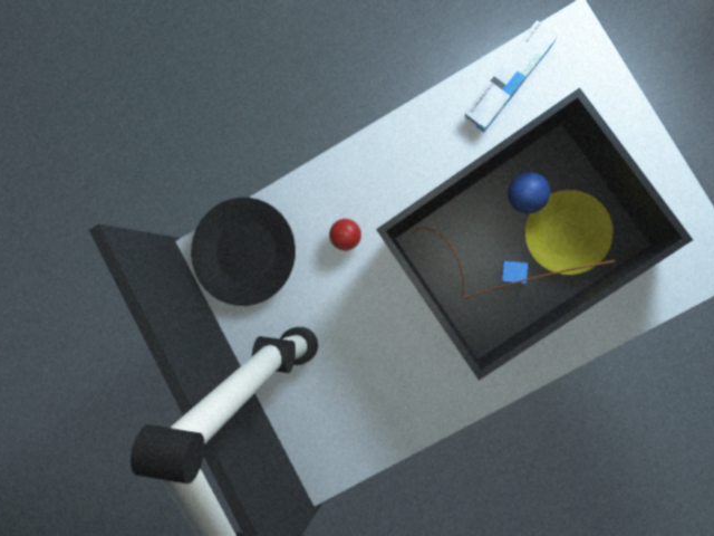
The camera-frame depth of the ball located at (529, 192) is 108.6cm.
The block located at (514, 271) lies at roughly 114.8cm from the camera.
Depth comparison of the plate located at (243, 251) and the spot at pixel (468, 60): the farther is the spot at pixel (468, 60).
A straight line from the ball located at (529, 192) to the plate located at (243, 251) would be 56.2cm long.
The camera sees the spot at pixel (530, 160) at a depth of 117.1cm.
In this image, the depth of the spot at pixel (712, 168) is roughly 186.6cm.
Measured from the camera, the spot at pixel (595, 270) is 114.6cm away.
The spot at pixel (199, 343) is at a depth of 113.4cm.
